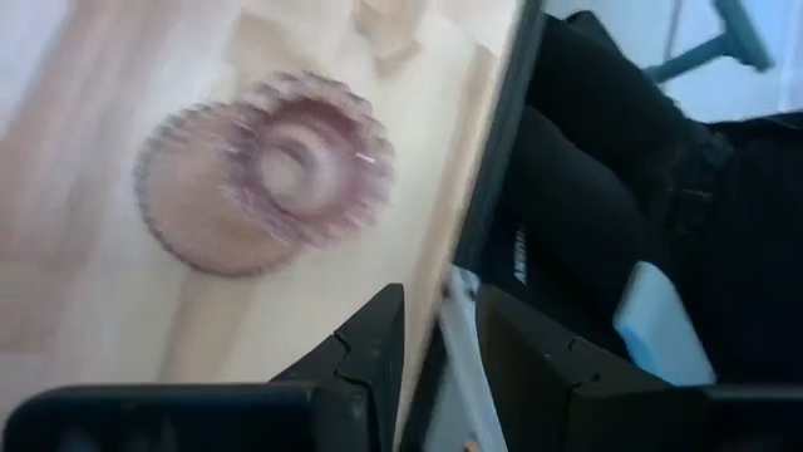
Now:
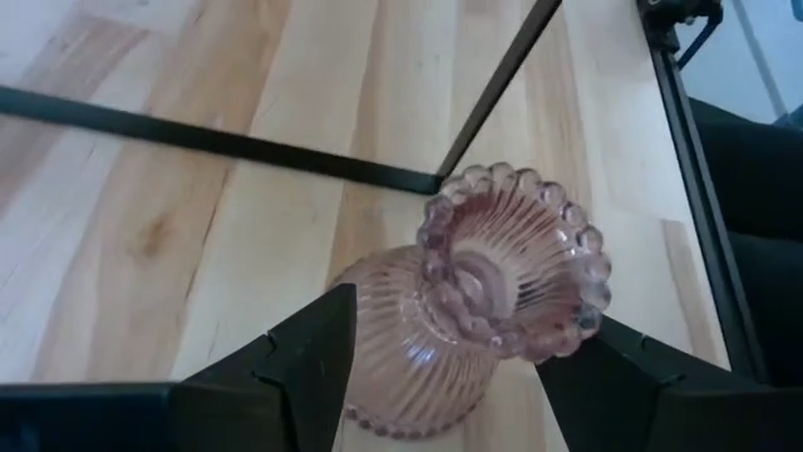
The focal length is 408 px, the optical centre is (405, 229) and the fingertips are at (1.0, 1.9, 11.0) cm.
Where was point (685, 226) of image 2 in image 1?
[495, 59]
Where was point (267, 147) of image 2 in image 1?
out of view
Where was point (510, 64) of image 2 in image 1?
out of view
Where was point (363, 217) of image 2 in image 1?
out of view
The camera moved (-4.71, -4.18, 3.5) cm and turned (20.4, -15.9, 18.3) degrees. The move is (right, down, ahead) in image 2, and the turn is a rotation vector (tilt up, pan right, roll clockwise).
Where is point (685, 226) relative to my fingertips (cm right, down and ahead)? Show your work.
In image 1: (495, 59)
Lens distortion: small
Without the rotation = (495, 59) rotated by (-20.4, 15.9, -18.3) degrees = (572, 168)
Disparity in x = 572 - 685 = -113 px
Pixels from centre = 572 - 405 = 167 px
Depth = (focal length × move right - pixels from centre × move ahead) / disparity = (408 × (-4.71) - 167 × 3.5) / (-113) = (-1921.68 - 584.5) / (-113) = -2506.18 / (-113) = 22.2 cm
Right of the camera ≈ 15.5 cm
Down from the camera ≈ -0.2 cm
Offset = (right, down, depth) - fingertips = (15.5, -0.2, 22.2) - (1.0, 1.9, 11.0) = (14.5, -2.1, 11.2) cm
If I closed now, would that point be between the fingertips? no
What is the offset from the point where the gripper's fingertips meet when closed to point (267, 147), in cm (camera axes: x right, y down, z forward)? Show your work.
In image 1: out of view, so can't triangulate
Depth by eye ≈ 17.6 cm
Right of the camera = (x - centre x) × depth / focal length = (267 - 405) × 17.6 / 408 = -6.0 cm
Down from the camera = (y - centre y) × depth / focal length = (147 - 229) × 17.6 / 408 = -3.5 cm
Offset = (right, down, depth) - fingertips = (-6.0, -3.5, 17.6) - (1.0, 1.9, 11.0) = (-7.0, -5.4, 6.6) cm
If I closed now, would that point be between the fingertips? no
